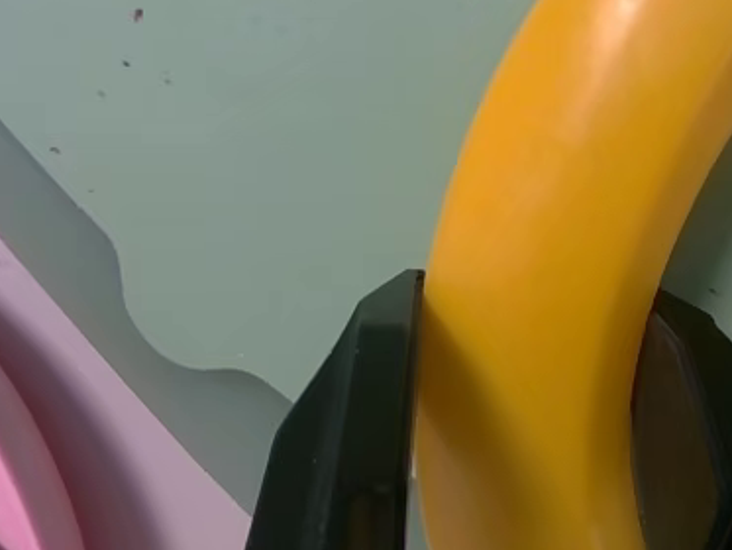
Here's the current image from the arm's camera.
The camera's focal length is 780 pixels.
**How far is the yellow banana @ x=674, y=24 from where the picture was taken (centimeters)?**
Roughly 9.6 cm from the viewpoint.

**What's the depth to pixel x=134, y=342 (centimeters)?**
19.0 cm.

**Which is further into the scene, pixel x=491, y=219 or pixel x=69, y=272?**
Pixel x=69, y=272 is the farther one.

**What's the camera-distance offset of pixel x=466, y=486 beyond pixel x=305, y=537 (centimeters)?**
It's 3.4 cm farther away.

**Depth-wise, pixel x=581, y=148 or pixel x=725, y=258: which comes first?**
Pixel x=581, y=148.

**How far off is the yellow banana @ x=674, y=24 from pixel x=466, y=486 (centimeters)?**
It's about 7.0 cm.

